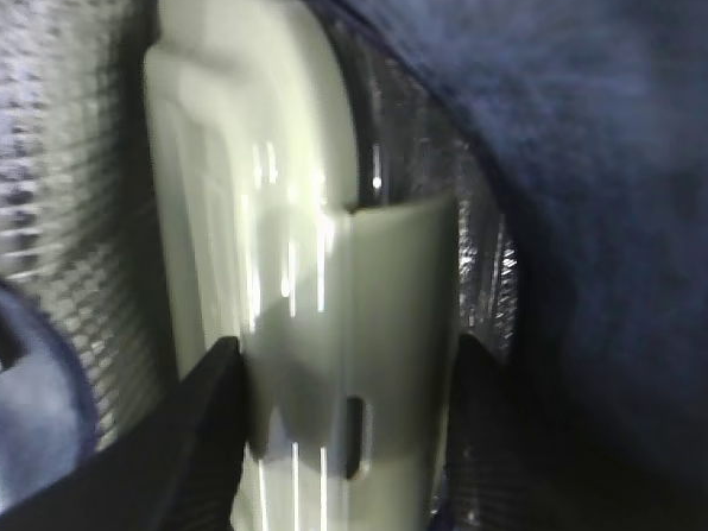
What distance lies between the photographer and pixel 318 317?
0.090 meters

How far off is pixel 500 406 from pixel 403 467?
0.076ft

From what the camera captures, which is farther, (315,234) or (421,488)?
(421,488)

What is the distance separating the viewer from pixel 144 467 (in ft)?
0.244

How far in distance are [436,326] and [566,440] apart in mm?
26

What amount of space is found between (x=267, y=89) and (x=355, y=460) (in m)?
0.061

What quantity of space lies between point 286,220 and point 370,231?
0.013m

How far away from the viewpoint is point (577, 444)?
8.0 centimetres

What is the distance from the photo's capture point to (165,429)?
83 millimetres

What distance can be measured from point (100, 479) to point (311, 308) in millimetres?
36

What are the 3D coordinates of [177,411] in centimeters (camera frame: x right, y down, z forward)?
(-2.6, 2.2, 8.8)

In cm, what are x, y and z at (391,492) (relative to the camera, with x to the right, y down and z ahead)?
(0.7, 4.0, 10.4)

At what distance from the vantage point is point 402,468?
0.336 ft

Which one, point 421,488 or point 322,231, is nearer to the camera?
point 322,231

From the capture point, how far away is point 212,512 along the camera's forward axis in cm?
8.7

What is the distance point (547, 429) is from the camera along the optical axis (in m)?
0.084

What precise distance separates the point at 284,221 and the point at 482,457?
47 millimetres

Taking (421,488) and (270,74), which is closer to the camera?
(270,74)

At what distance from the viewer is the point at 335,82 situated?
0.083 metres

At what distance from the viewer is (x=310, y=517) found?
0.338ft

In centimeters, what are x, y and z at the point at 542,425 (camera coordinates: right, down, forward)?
(2.7, 2.3, 8.5)
